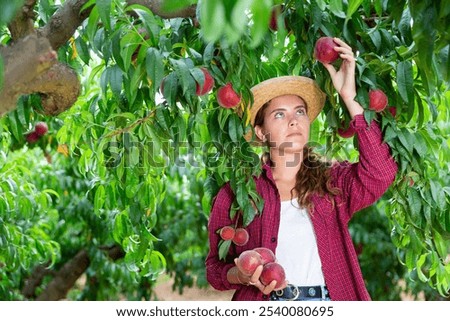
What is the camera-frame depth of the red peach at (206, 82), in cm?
366.0
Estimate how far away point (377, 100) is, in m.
3.711
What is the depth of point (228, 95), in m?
3.767
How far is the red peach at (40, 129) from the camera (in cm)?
571.3
